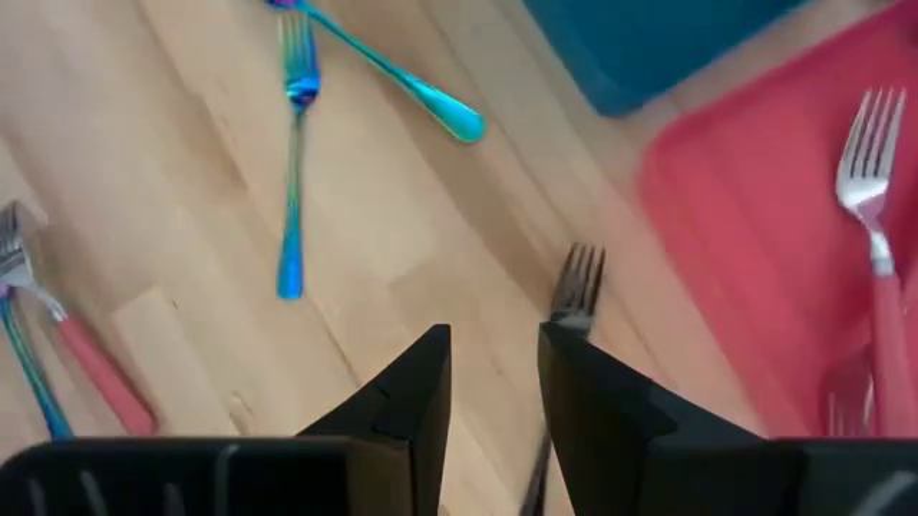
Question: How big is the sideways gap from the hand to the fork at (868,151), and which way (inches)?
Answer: Lining my fingers up with the fork at (868,151) takes a sideways move of 9 inches to the right.

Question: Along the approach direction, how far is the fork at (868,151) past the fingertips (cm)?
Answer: The fingertips would draw level with the fork at (868,151) after a forward move of 16 centimeters.

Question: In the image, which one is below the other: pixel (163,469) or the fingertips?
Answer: Pixel (163,469) appears below the fingertips in the image.

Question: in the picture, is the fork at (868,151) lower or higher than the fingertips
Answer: In the picture, the fork at (868,151) appears higher than the fingertips.

